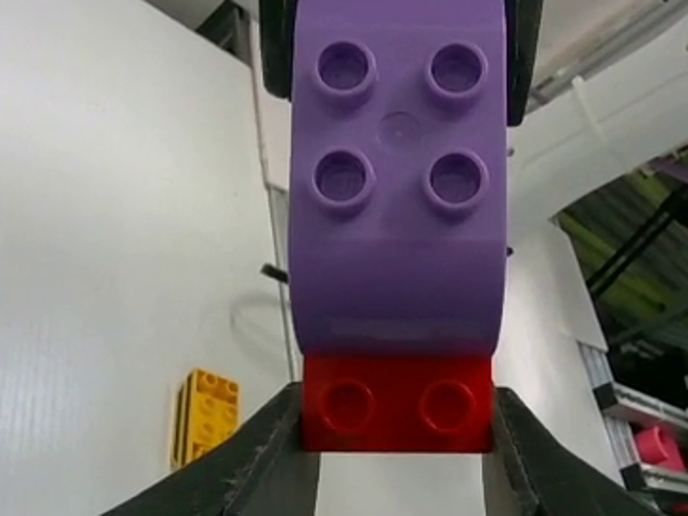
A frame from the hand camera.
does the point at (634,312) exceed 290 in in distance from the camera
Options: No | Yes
No
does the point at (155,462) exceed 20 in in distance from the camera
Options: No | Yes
No
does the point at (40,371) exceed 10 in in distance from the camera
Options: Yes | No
Yes
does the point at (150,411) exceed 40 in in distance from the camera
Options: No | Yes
No
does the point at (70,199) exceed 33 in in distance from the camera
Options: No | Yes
No
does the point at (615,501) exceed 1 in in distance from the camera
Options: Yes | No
Yes
